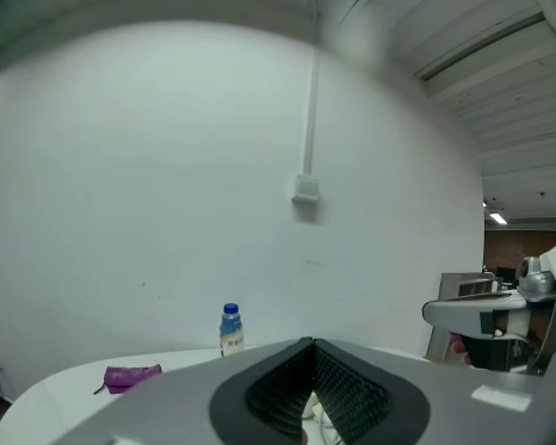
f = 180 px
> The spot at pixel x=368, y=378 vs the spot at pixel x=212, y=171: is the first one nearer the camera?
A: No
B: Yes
B
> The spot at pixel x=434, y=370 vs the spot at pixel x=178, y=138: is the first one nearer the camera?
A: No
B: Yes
B
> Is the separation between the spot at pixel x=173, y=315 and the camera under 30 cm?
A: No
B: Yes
A
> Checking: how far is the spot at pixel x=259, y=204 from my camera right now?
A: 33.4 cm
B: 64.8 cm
B
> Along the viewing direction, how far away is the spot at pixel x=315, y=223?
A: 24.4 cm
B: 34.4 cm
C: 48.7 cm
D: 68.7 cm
D
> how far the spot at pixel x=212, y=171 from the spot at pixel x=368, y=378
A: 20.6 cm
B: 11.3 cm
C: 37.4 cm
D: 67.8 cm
D
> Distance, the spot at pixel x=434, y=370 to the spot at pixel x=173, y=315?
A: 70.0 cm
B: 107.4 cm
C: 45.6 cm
A
